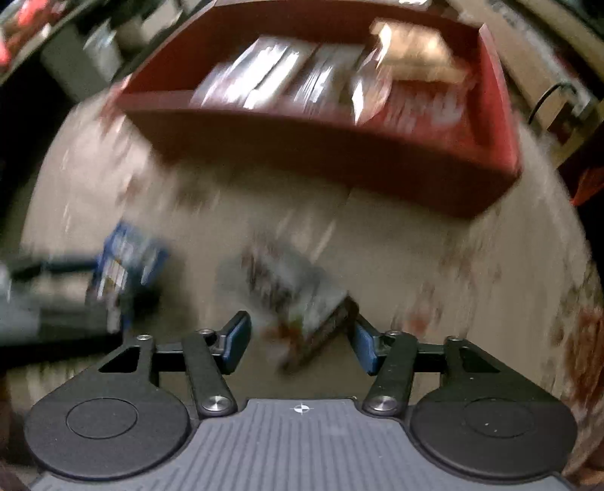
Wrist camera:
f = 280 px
<question>Can you tell how far the grey-white packet at pixel (295, 287) is from the camera?
A: 0.033 m B: 0.151 m C: 0.322 m D: 0.071 m</question>
<answer>B</answer>
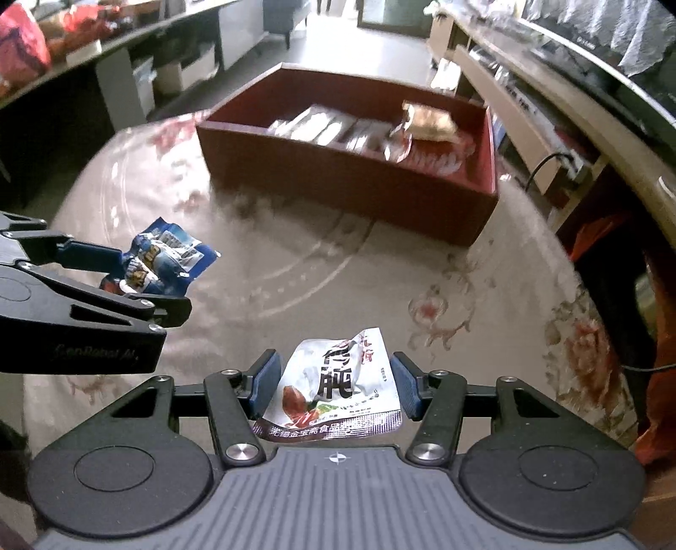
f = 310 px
<question>Can you tell how far the white pouch at pixel (338, 385) is from the camera?
A: 0.060 m B: 0.086 m C: 0.041 m D: 0.126 m</question>
<answer>D</answer>
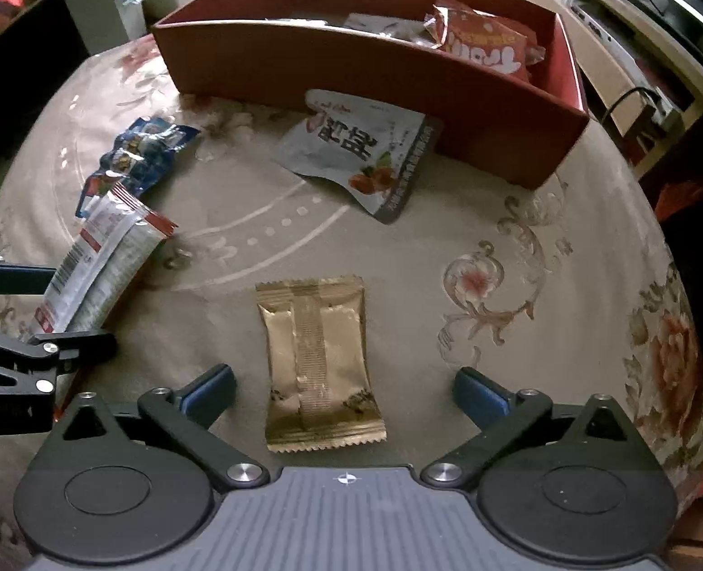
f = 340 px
<question>Can you tell how far the gold packet at pixel (318, 356) is from the camera?
A: 0.205 m B: 0.144 m</question>
<answer>B</answer>
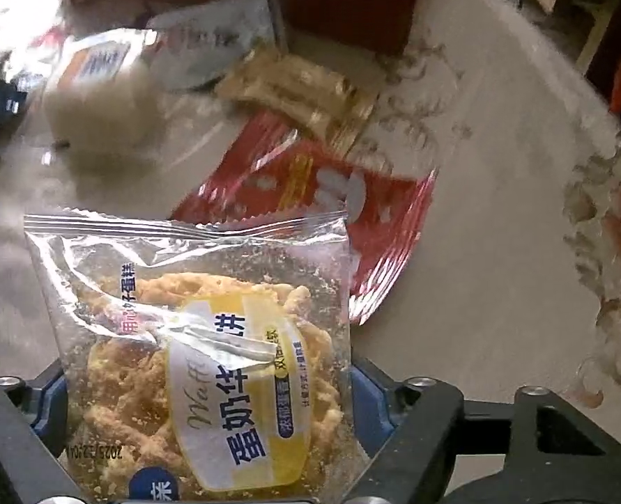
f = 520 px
<question>Can you tell how far the gold packet at pixel (296, 95) is from the camera?
A: 0.511 m B: 0.130 m C: 0.065 m D: 0.257 m</question>
<answer>D</answer>
